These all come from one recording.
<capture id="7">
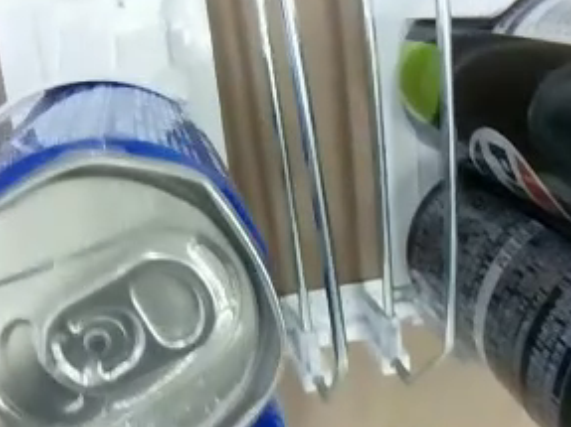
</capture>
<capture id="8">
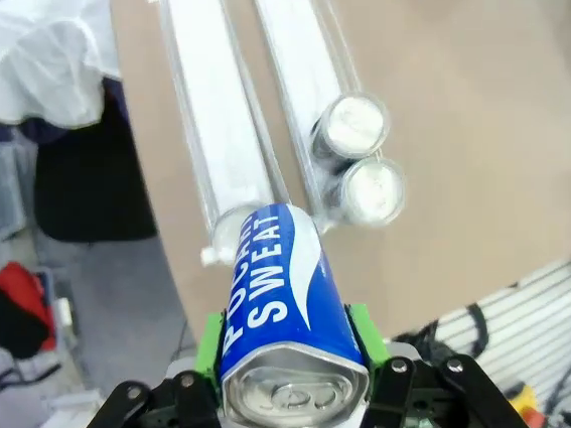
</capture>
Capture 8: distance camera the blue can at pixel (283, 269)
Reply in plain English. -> The blue can at pixel (283, 269) sits 13.6 centimetres from the camera.
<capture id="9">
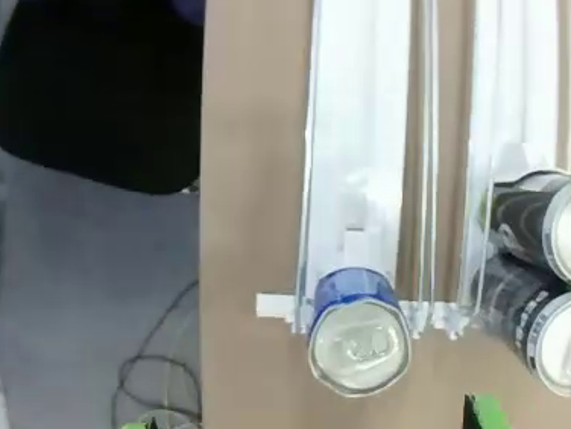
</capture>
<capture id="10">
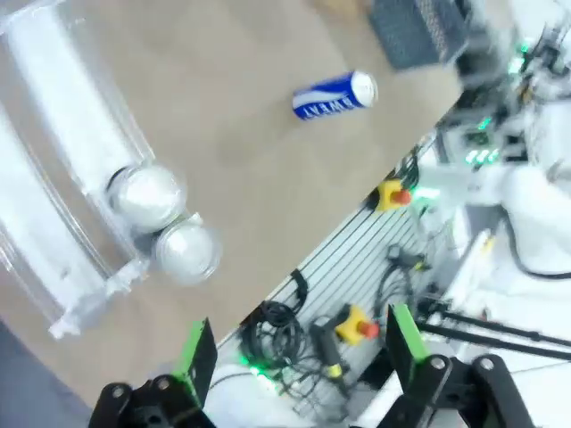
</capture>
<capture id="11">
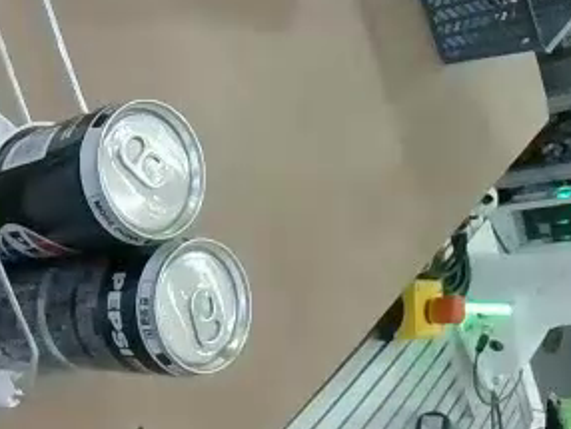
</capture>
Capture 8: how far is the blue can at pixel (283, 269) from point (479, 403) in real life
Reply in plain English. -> The straight-line distance between point (479, 403) and the blue can at pixel (283, 269) is 8.3 centimetres.
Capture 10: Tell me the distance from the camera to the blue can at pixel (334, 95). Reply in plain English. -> The blue can at pixel (334, 95) appears at a camera distance of 42.8 centimetres.
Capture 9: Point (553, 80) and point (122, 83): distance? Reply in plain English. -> Point (553, 80) and point (122, 83) are 72.6 centimetres apart.
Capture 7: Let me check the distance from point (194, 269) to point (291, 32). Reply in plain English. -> The distance of point (194, 269) from point (291, 32) is about 14.7 centimetres.
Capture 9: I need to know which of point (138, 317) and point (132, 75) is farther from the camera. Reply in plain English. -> Depth comparison of point (138, 317) and point (132, 75): the farther is point (138, 317).
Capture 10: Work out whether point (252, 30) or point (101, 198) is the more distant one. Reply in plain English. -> Of the two, point (252, 30) and point (101, 198), the farther is point (252, 30).
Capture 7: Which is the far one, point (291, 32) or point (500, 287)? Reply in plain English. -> Of point (291, 32) and point (500, 287), the one farther from the camera is point (291, 32).
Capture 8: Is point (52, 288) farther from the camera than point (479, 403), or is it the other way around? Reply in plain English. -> Comparing how far point (52, 288) and point (479, 403) are from the camera, the farther is point (52, 288).
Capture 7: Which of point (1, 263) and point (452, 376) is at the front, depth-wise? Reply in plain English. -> Weighing point (1, 263) against point (452, 376) for camera distance, the nearer is point (1, 263).
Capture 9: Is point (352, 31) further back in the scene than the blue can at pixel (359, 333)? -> yes
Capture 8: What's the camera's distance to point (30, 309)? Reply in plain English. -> In camera coordinates, point (30, 309) has a depth of 109.6 centimetres.
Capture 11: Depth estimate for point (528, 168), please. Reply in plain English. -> In camera coordinates, point (528, 168) has a depth of 277.5 centimetres.
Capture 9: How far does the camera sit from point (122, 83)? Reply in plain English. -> The range from the camera to point (122, 83) is 90.4 centimetres.
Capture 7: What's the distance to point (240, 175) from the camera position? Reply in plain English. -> The distance from the camera to point (240, 175) is 23.3 centimetres.
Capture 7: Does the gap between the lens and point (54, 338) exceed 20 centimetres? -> no
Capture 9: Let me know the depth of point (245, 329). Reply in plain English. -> The estimated depth of point (245, 329) from the camera is 41.2 centimetres.
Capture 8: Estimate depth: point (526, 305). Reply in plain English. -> The camera sees point (526, 305) at a depth of 58.9 centimetres.
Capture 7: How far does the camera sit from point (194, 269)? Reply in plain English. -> Looking through the camera, point (194, 269) is about 9.2 centimetres away.
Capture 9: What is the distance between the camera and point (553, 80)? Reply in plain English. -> Point (553, 80) is at a depth of 37.0 centimetres.
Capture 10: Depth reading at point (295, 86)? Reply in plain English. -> Point (295, 86) appears at a camera distance of 49.4 centimetres.
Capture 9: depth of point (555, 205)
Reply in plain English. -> Point (555, 205) appears at a camera distance of 24.9 centimetres.
